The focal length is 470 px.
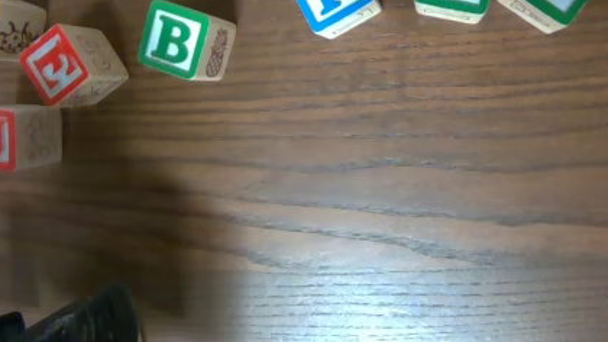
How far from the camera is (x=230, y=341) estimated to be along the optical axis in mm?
272

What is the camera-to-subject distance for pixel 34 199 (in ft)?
0.950

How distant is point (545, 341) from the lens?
0.224 metres

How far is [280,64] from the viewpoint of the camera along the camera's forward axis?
235 mm

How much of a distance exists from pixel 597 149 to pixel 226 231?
18.9cm

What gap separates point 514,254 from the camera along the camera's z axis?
22.1 cm

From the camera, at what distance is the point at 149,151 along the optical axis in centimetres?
26.4

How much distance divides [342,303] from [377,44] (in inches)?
5.26

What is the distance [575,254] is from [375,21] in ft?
0.481

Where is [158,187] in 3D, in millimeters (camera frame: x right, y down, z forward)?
(-78, 8, 266)

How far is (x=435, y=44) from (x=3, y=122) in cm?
21.5

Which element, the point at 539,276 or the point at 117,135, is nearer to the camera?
the point at 539,276

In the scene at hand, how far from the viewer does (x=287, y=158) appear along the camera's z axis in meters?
0.243

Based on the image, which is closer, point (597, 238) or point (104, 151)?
point (597, 238)

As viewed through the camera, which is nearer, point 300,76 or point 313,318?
point 300,76

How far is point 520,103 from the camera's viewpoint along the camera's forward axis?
0.207m

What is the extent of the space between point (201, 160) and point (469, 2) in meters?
0.155

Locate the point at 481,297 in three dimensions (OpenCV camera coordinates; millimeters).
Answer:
(88, 63, 229)

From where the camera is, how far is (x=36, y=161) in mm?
262

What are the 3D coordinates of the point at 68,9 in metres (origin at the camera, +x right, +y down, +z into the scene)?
(-0.125, -0.087, 0.261)

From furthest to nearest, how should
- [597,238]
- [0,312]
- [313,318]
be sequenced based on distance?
[0,312] > [313,318] > [597,238]

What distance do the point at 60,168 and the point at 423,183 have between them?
0.664ft

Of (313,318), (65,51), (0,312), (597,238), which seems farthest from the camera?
(0,312)
